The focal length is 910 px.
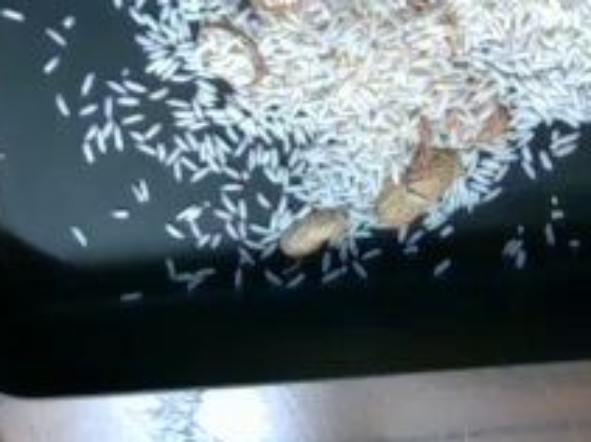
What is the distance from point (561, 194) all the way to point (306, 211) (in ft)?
0.238

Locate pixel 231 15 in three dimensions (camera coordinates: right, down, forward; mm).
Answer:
(-18, -57, 250)

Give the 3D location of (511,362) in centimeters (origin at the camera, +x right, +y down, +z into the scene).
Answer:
(5.7, 3.9, 25.6)

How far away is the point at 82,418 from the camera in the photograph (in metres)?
0.300

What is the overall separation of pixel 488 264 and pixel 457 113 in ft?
0.158

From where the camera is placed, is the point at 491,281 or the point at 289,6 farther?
the point at 491,281

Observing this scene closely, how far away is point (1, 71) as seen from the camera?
0.255 metres

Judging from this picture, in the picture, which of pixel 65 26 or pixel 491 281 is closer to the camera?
pixel 65 26

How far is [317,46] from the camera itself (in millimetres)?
253

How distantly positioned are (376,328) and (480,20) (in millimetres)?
91

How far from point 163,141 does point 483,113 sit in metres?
0.090

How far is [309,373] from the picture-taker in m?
0.260

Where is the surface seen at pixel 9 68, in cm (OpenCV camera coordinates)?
(-8.3, -4.4, 25.5)

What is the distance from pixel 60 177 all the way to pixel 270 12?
79 mm

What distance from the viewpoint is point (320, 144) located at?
26.4cm

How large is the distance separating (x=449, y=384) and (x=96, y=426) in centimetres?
11.7

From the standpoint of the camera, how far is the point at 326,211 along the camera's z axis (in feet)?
0.890

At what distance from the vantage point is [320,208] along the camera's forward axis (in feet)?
0.890

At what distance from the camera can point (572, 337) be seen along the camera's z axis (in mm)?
262

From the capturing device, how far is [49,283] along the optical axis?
0.915 feet
